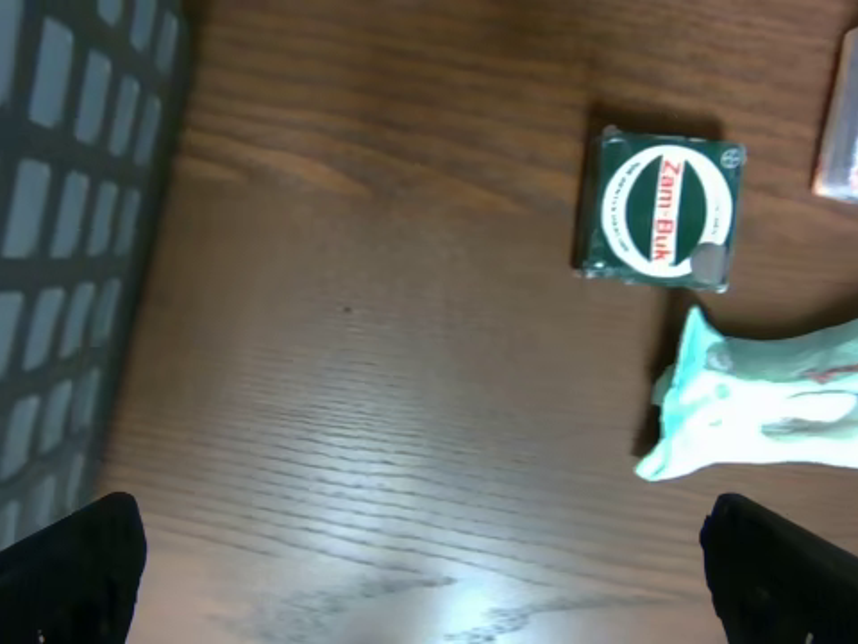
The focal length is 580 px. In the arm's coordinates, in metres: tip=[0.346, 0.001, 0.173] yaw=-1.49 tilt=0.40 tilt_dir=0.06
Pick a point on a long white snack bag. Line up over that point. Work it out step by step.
Long white snack bag: at (810, 399)
Spot straight below the gripper: (413, 372)
Error right in the image: about 0.165 m
Error up in the image: about -0.004 m
Image right, in the arm's axes = (cos(yaw), sin(yaw)) = (cos(-1.49), sin(-1.49)) = (0.081, -0.997)
Image up, in the arm's axes = (-sin(yaw), cos(yaw)) = (0.997, 0.081)
Move = error right * image right + error up * image up = 0.165 * (0.081, -0.997) + (-0.004) * (0.997, 0.081) = (0.009, -0.165) m
Goal = tip + move = (0.346, 0.001) + (0.009, -0.165) = (0.355, -0.164) m
Length of the move = sqrt(0.009^2 + (-0.165)^2) = 0.165 m
Lined up to begin with (within 0.02 m)? 0.165 >= 0.02, so no
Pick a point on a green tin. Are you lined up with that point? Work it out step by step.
Green tin: at (662, 179)
Spot straight below the gripper: (413, 372)
Error right in the image: about 0.104 m
Error up in the image: about 0.087 m
Image right, in the arm's axes = (cos(yaw), sin(yaw)) = (cos(-1.49), sin(-1.49)) = (0.081, -0.997)
Image up, in the arm's axes = (-sin(yaw), cos(yaw)) = (0.997, 0.081)
Move = error right * image right + error up * image up = 0.104 * (0.081, -0.997) + 0.087 * (0.997, 0.081) = (0.095, -0.097) m
Goal = tip + move = (0.346, 0.001) + (0.095, -0.097) = (0.441, -0.096) m
Length of the move = sqrt(0.095^2 + (-0.097)^2) = 0.136 m
Lined up (within 0.02 m)? 0.136 >= 0.02, so no
